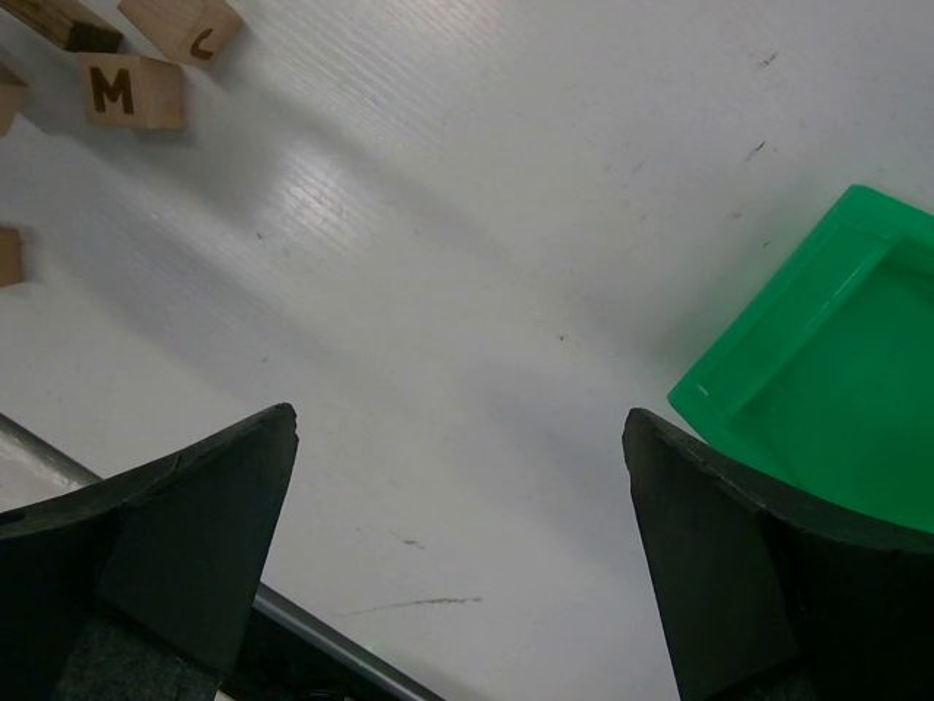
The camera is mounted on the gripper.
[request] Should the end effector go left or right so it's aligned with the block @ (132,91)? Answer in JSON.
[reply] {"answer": "left"}
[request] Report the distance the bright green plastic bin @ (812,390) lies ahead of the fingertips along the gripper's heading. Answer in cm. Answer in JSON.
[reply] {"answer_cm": 8.7}
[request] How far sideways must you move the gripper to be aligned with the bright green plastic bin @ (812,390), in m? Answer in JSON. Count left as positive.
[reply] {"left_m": -0.172}
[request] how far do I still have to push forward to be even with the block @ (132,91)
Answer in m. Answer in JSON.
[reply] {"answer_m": 0.162}
